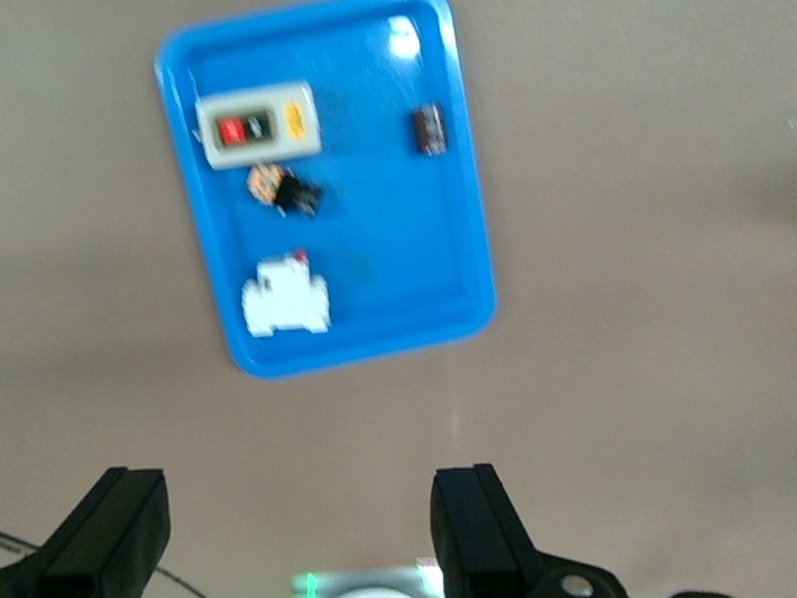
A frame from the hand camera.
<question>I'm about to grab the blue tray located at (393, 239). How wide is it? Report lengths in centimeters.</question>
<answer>26.4 cm</answer>
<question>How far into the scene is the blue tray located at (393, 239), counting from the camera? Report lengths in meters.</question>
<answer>0.599 m</answer>
